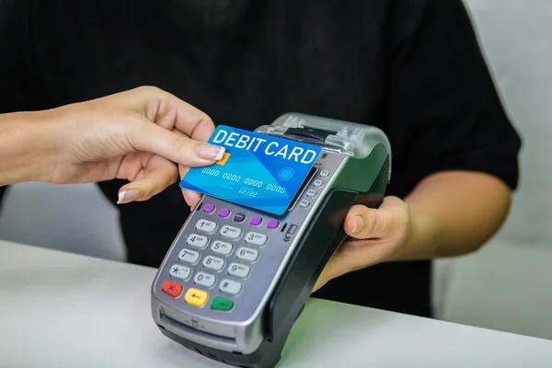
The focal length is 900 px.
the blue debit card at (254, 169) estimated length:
9 centimetres
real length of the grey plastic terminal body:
19 centimetres
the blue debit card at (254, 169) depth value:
63 centimetres
